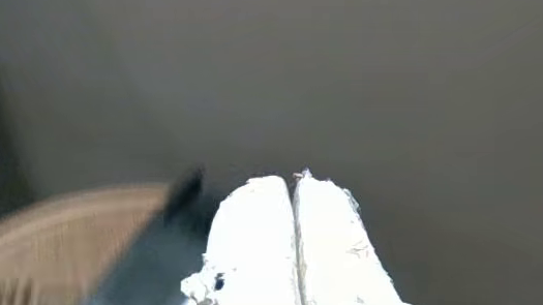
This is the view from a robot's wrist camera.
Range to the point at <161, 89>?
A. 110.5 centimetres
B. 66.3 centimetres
B
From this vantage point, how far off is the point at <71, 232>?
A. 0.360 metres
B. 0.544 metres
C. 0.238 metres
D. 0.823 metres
B
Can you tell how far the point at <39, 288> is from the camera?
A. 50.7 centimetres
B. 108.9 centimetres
A
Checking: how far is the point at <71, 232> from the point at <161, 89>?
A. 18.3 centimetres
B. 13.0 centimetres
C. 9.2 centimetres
A
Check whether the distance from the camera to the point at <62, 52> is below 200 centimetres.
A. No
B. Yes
B
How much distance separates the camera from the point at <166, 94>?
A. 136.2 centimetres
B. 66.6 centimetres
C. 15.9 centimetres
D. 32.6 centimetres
B
